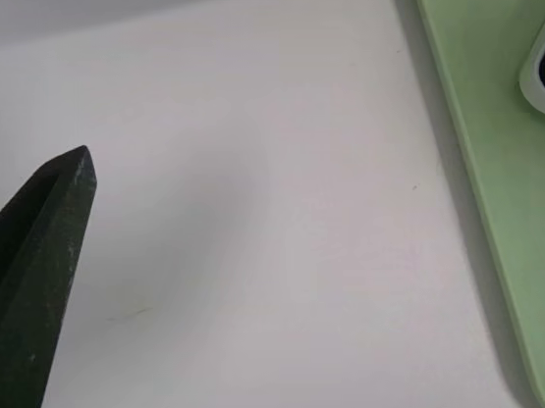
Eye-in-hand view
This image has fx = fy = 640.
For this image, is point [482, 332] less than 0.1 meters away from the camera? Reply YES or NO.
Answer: NO
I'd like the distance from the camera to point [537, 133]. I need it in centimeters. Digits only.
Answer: 27.0
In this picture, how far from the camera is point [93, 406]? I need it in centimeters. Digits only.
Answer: 25.5
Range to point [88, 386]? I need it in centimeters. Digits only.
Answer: 25.7
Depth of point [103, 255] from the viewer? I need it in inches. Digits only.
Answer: 10.5
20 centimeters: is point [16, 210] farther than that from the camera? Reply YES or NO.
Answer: NO
